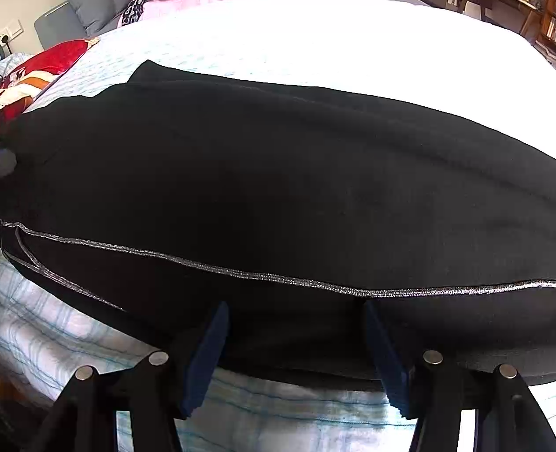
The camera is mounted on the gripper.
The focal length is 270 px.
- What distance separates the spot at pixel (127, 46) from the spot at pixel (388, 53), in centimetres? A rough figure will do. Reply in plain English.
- Straight-line distance, the spot at pixel (127, 46) to the spot at pixel (388, 53): 57 centimetres.
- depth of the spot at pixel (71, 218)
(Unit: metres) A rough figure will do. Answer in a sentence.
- The distance from the camera to the spot at pixel (71, 218) is 0.16 metres.
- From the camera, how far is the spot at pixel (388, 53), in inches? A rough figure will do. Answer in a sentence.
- From the viewpoint of this photo, the spot at pixel (388, 53) is 12 inches away.
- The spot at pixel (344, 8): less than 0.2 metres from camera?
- no
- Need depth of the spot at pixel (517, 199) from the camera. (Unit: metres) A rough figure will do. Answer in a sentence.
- The spot at pixel (517, 199) appears at a camera distance of 0.13 metres.
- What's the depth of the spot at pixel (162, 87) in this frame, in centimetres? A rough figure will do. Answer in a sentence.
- Looking through the camera, the spot at pixel (162, 87) is about 21 centimetres away.
